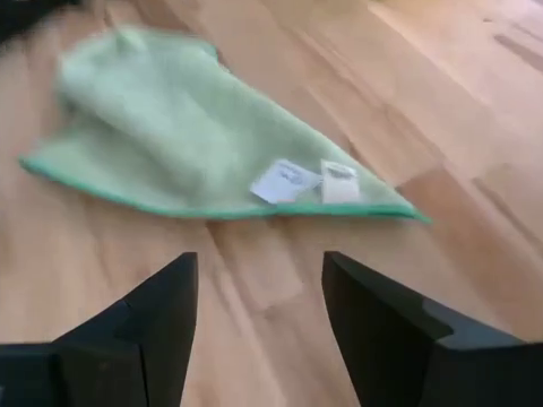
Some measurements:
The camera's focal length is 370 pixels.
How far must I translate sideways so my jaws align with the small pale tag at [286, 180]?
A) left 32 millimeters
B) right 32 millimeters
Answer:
B
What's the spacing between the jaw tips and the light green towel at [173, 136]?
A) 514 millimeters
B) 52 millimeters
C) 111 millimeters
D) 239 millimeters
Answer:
D
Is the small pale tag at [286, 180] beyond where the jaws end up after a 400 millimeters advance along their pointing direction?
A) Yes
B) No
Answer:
B
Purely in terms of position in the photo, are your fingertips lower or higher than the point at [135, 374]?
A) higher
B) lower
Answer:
A
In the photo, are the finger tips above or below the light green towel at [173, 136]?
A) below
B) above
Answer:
A
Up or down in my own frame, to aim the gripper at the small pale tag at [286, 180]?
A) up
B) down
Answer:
B
